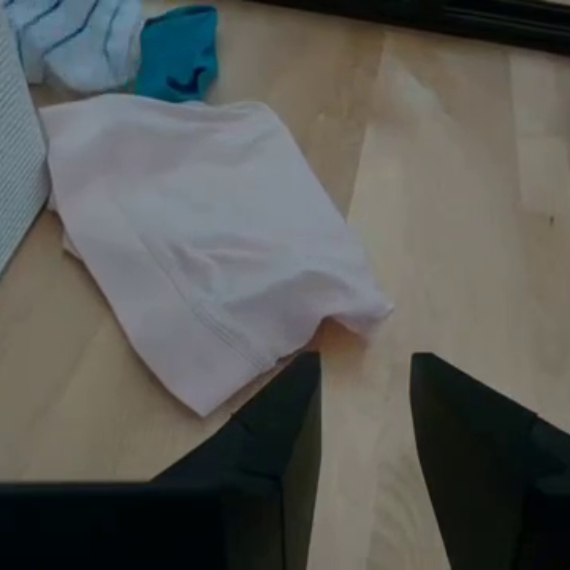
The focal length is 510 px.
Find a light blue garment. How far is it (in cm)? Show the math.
Location: (179, 65)
Edges: (141, 53), (216, 53)
Span in pixels = 216 − 141 = 75 px
Actual span ≈ 6.5 cm
Depth = focal length × actual span / span in pixels = 510 × 6.5 / 75 = 44.2 cm
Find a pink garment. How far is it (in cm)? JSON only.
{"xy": [214, 239], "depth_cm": 31.9}
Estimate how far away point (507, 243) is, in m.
0.36
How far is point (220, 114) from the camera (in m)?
0.40
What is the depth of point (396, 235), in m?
0.36
